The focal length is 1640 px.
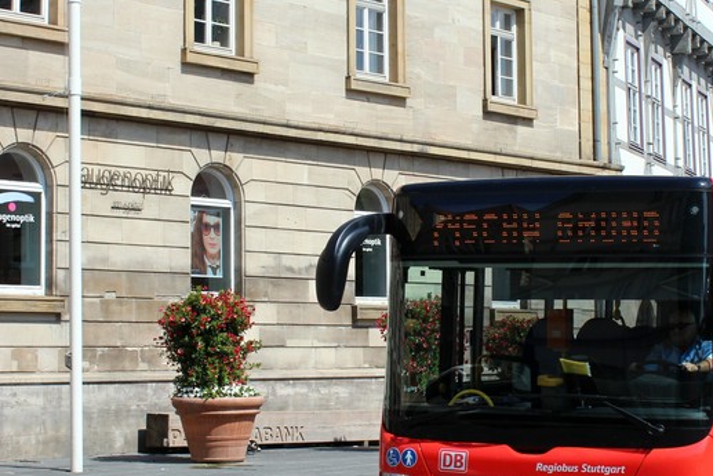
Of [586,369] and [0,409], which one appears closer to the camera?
[586,369]

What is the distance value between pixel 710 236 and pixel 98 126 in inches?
517

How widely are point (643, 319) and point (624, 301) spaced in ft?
0.56

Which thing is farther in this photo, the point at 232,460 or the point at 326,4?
the point at 326,4

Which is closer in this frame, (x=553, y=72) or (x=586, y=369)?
(x=586, y=369)

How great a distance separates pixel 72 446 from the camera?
18686 mm

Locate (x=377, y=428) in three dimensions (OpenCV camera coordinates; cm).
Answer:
(29, 266, 2301)

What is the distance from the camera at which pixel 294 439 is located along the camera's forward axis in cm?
2259

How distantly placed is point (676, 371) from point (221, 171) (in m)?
14.5

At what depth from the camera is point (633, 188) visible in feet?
33.3

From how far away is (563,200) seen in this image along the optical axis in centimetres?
1032

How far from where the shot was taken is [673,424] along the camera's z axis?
972cm

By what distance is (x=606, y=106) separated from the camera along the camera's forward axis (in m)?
29.9

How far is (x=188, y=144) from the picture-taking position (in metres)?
22.9

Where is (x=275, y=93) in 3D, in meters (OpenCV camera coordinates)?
(-1.19, -2.13, 24.13)

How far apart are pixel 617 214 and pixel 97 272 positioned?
12.6m

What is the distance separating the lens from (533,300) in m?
10.2

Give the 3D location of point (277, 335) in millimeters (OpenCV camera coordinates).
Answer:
(-1149, 1437, 24215)

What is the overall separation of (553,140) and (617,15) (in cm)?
312

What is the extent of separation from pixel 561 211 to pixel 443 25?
55.1 feet

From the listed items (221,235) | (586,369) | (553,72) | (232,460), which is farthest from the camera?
(553,72)

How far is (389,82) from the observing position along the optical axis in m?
25.9

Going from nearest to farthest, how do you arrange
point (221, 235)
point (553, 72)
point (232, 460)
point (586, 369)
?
point (586, 369) → point (232, 460) → point (221, 235) → point (553, 72)
